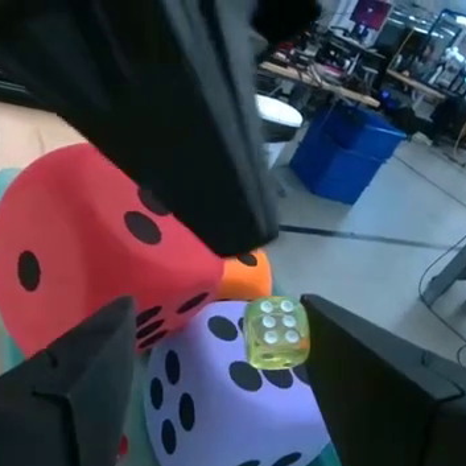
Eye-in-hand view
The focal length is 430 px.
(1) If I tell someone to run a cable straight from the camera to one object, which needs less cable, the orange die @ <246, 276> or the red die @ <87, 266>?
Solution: The red die.
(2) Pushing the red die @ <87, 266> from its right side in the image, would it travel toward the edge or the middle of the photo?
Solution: The edge.
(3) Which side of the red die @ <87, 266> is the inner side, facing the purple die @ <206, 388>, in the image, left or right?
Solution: Right.
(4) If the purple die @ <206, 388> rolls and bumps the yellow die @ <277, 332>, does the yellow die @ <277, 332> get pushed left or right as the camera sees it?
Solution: Right.
